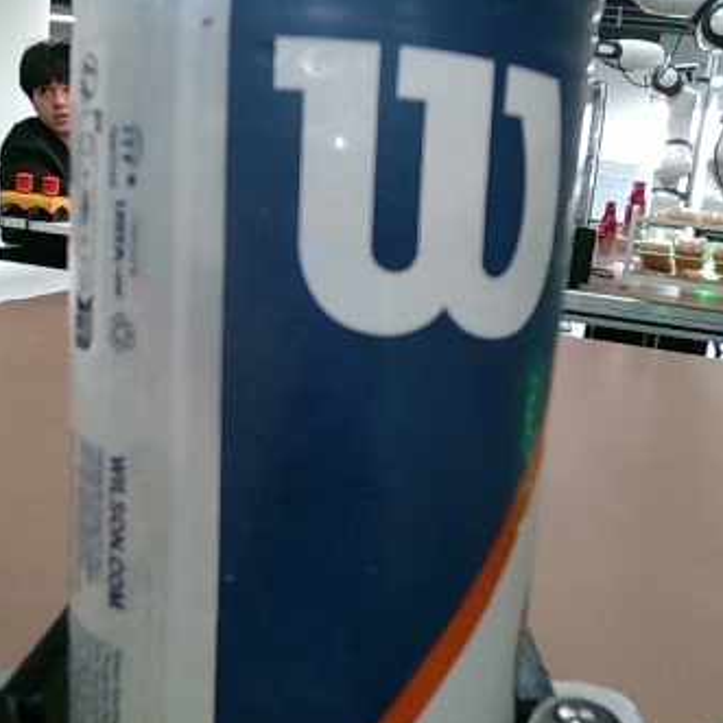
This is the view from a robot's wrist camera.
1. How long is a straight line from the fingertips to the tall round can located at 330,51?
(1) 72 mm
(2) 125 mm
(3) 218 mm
2
